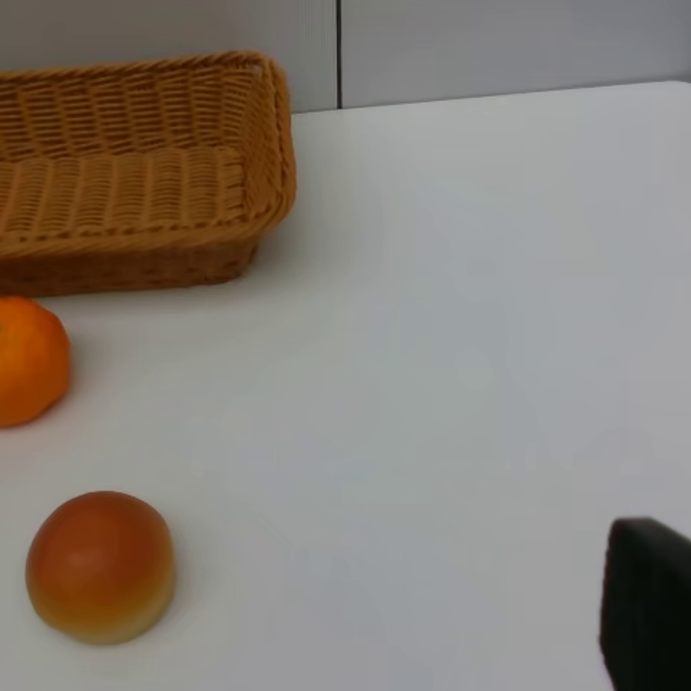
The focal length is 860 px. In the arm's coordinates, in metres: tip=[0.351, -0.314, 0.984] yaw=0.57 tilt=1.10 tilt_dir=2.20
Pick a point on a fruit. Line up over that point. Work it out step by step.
Fruit: at (2, 360)
Spot straight below the gripper: below the image
Error right in the image ≈ -0.152 m
Error up in the image ≈ 0.227 m
Image right, in the arm's axes = (cos(yaw), sin(yaw)) = (cos(0.57), sin(0.57)) = (0.842, 0.540)
Image up, in the arm's axes = (-sin(yaw), cos(yaw)) = (-0.540, 0.842)
Move = error right × image right + error up × image up = -0.152 × (0.842, 0.540) + 0.227 × (-0.540, 0.842) = (-0.251, 0.109) m
Target = tip + move = (0.351, -0.314) + (-0.251, 0.109) = (0.100, -0.205) m
Distance to move = √((-0.251)² + 0.109²) = 0.274 m
Lined up before moving (within 0.02 m)? 0.274 ≥ 0.02, so no
